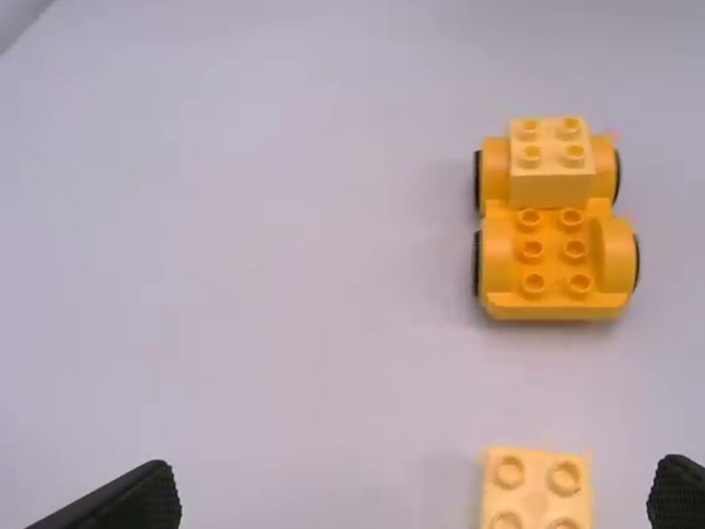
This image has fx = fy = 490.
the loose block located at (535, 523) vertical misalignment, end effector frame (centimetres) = 4 down
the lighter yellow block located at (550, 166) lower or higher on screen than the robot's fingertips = higher
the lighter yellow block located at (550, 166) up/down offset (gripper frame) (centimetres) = 4 up
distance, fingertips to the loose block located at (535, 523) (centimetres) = 6
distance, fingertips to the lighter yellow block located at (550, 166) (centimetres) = 14
